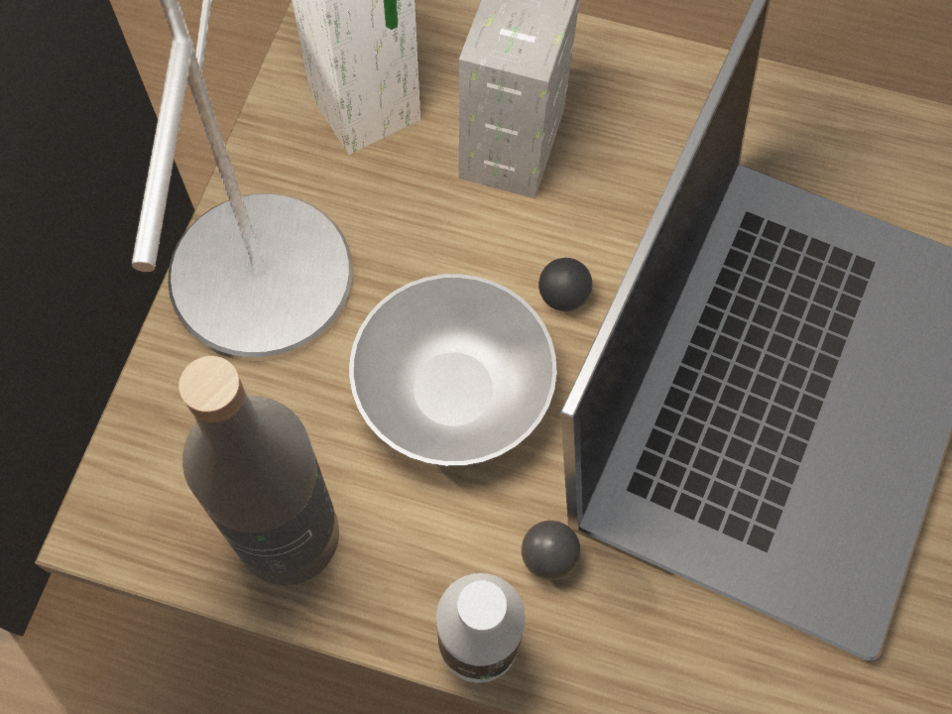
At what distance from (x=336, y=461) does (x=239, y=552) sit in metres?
0.13

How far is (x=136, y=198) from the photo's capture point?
1497 millimetres

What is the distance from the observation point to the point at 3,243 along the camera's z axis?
3.972 ft

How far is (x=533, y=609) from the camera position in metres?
0.85

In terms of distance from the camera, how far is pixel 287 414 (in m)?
0.70

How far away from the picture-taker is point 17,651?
1.52 m

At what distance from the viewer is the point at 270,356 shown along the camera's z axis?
3.012ft

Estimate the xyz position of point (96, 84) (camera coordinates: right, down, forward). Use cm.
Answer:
(-42.2, -30.3, 131.2)

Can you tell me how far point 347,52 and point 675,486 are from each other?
1.335 feet

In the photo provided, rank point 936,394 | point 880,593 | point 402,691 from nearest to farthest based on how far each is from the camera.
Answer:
point 880,593 → point 936,394 → point 402,691

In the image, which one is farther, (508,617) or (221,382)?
(508,617)

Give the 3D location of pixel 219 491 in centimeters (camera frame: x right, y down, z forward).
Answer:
(-14.6, 7.7, 67.3)

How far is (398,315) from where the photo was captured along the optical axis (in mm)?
912

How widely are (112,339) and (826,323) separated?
0.97 meters

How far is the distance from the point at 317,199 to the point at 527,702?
1.439ft

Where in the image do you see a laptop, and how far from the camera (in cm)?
(767,390), 90.9 cm

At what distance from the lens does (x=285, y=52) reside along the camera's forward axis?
3.422 feet

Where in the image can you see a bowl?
[452,370]

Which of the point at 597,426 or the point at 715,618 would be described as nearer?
the point at 597,426
